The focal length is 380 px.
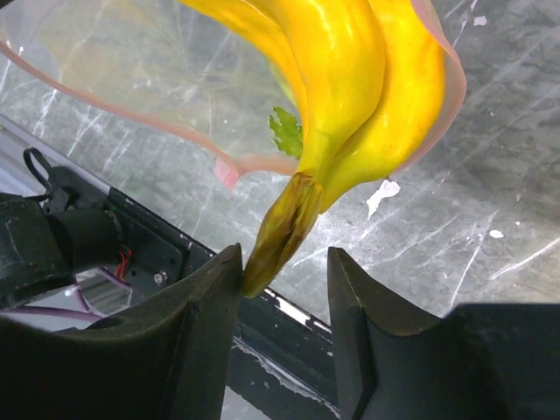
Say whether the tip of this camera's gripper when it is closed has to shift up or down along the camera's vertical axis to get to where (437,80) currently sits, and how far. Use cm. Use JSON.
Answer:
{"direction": "up", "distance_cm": 6.6}

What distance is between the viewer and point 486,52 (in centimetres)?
24.0

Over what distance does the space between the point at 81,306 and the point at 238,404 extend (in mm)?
218

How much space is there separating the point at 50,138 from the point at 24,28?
0.12 metres

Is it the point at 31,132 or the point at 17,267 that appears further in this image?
the point at 31,132

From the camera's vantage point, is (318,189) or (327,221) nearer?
(318,189)

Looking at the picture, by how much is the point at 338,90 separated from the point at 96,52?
351 millimetres

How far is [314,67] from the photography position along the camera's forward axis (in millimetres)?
134

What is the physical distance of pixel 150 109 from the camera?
37.2 centimetres

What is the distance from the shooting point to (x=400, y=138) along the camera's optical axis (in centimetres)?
14.2

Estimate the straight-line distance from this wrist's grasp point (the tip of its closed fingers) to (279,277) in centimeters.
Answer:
19.4

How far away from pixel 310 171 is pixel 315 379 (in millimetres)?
259

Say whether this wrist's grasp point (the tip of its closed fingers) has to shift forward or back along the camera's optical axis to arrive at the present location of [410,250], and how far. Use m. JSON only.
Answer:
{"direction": "forward", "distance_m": 0.134}

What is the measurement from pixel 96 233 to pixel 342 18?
0.33 meters

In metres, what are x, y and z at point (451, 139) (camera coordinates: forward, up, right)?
(0.258, 0.049, 0.120)

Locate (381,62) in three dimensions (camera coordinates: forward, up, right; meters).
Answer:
(0.135, 0.053, 0.037)

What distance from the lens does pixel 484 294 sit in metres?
0.26

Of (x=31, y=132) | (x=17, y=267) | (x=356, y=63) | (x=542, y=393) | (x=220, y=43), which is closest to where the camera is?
(x=542, y=393)

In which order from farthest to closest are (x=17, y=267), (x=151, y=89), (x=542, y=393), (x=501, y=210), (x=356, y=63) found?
(x=151, y=89) → (x=17, y=267) → (x=501, y=210) → (x=356, y=63) → (x=542, y=393)

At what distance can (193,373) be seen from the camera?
81mm

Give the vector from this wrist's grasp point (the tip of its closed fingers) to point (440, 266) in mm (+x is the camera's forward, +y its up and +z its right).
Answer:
(126, -24, 117)

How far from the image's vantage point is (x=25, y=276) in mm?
297

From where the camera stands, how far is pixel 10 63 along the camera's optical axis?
1.489ft

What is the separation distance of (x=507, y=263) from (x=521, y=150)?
78 mm

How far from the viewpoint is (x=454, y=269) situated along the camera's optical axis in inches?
10.68

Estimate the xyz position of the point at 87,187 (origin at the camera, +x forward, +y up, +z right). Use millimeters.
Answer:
(422, 24, -208)

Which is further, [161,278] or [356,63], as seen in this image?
[161,278]
